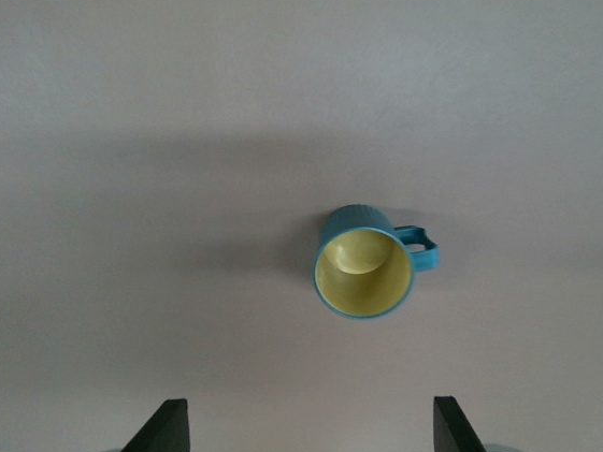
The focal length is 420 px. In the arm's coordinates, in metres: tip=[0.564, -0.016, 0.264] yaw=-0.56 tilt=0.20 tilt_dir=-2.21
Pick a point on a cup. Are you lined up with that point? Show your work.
Cup: at (363, 274)
Spot straight below the gripper: (329, 227)
Gap right in the picture ~ 0.035 m
Gap up in the picture ~ -0.050 m
Picture right, in the arm's axes = (cos(yaw), sin(yaw)) = (cos(-0.56), sin(-0.56)) = (0.847, -0.531)
Picture up, in the arm's axes = (-sin(yaw), cos(yaw)) = (0.531, 0.847)
Move = gap right * picture right + gap up * picture up = 0.035 * (0.847, -0.531) + (-0.050) * (0.531, 0.847) = (0.003, -0.061) m
Target = tip + move = (0.564, -0.016) + (0.003, -0.061) = (0.567, -0.077) m
Length of the move = sqrt(0.003**2 + (-0.061)**2) = 0.061 m
Lined up (within 0.02 m)? 0.061 >= 0.02, so no
